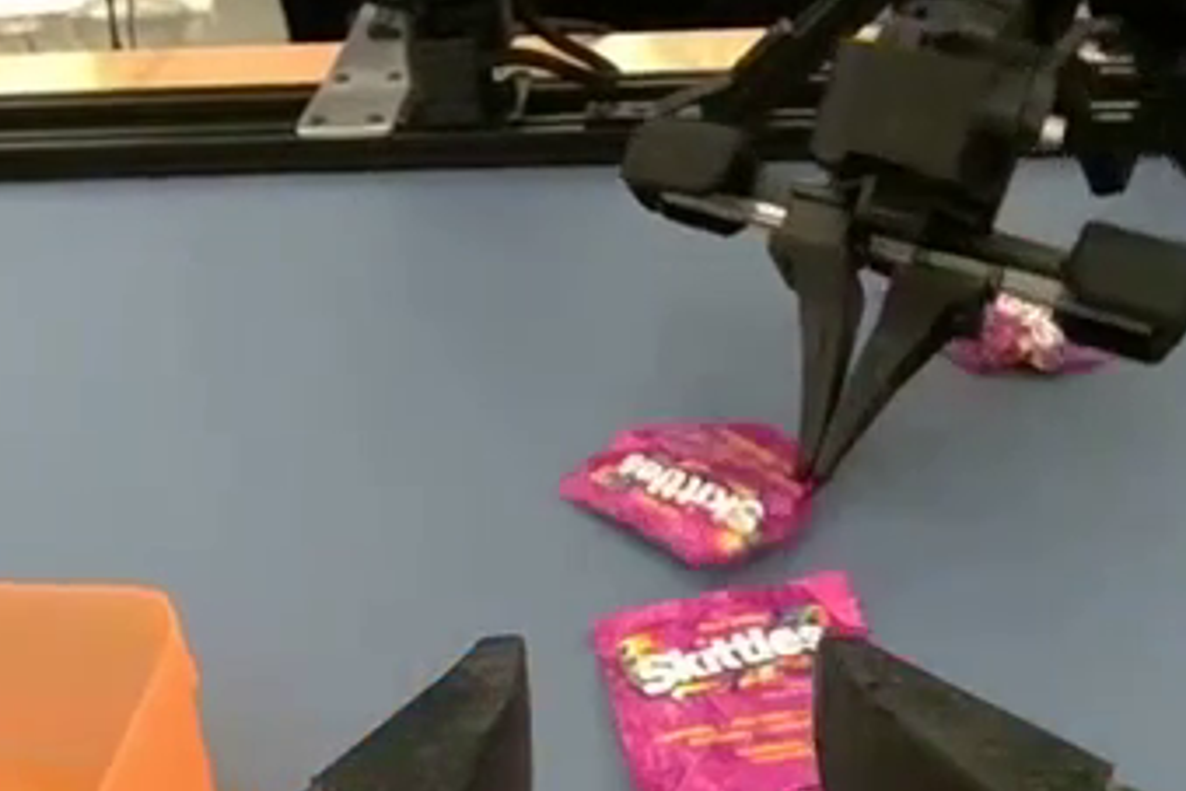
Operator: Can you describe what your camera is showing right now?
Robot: A black robot gripper is reaching down to a pink-purple Skittles packet on a blue-grey surface, with more packets nearby and an orange container at the lower left.
Operator: What would you say the width of the packet located at (x=687, y=491) is? Round it. Don't use digits.
Robot: Eight centimetres.
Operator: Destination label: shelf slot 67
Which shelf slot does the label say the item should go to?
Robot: Shelf slot 67
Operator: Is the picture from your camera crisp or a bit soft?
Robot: A bit soft and blurry
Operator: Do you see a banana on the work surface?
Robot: No, there isn't one.
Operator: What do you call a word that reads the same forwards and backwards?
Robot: It is called a palindrome.
Operator: What's the depth of the packet located at (x=687, y=491) in this frame? Round it. Don't use digits.
Robot: Thirty-nine centimetres.
